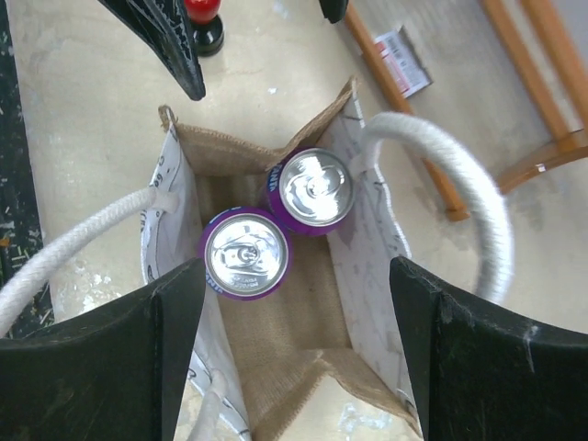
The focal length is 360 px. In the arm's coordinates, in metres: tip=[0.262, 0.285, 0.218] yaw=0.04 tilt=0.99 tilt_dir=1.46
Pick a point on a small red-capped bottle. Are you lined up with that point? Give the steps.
Small red-capped bottle: pixel (211, 39)
Spot straight below the gripper: (267, 260)
Offset right in the image ≈ -0.042 m
Offset up in the image ≈ 0.204 m
Image right, in the arm's axes = (cos(yaw), sin(yaw)) = (cos(0.04), sin(0.04)) = (0.999, 0.040)
Image up, in the arm's axes = (-sin(yaw), cos(yaw)) = (-0.040, 0.999)
Move = offset right * image right + offset up * image up = -0.042 * (0.999, 0.040) + 0.204 * (-0.040, 0.999) = (-0.050, 0.202) m
Goal = tip + move = (0.262, 0.285) + (-0.050, 0.202) = (0.212, 0.487) m
Length of the move = sqrt((-0.050)^2 + 0.202^2) = 0.208 m
Lined up (within 0.02 m)? 0.208 >= 0.02, so no
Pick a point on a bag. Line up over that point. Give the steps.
Bag: pixel (327, 323)
Spot straight below the gripper: (267, 260)
Offset right in the image ≈ 0.074 m
Offset up in the image ≈ -0.066 m
Image right, in the arm's axes = (cos(yaw), sin(yaw)) = (cos(0.04), sin(0.04)) = (0.999, 0.040)
Image up, in the arm's axes = (-sin(yaw), cos(yaw)) = (-0.040, 0.999)
Move = offset right * image right + offset up * image up = 0.074 * (0.999, 0.040) + (-0.066) * (-0.040, 0.999) = (0.077, -0.063) m
Goal = tip + move = (0.262, 0.285) + (0.077, -0.063) = (0.339, 0.222) m
Length of the move = sqrt(0.077^2 + (-0.063)^2) = 0.099 m
Already lined up (within 0.02 m)? 0.099 >= 0.02, so no
